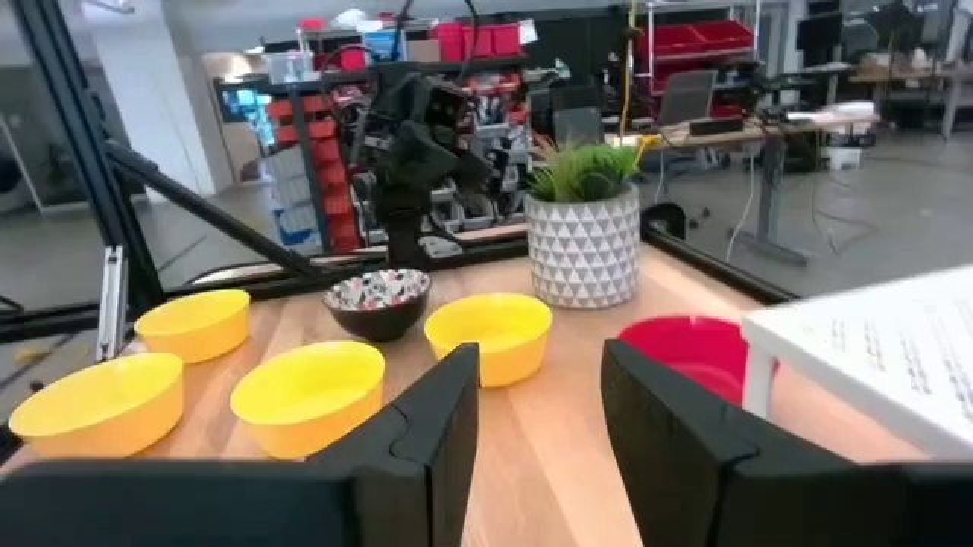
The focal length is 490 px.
To nudge the potted plant with the gripper, which way should the gripper head, right or left, from the camera's view?
Answer:
right
Should an alarm that triggers when the potted plant is right of the gripper in the camera view stay silent?
Answer:
no
If an object sitting exactly at the photo's centre swapped places with the yellow mini bowl near (102,423), which way would the yellow mini bowl near (102,423) move, right or left?
Answer:
right
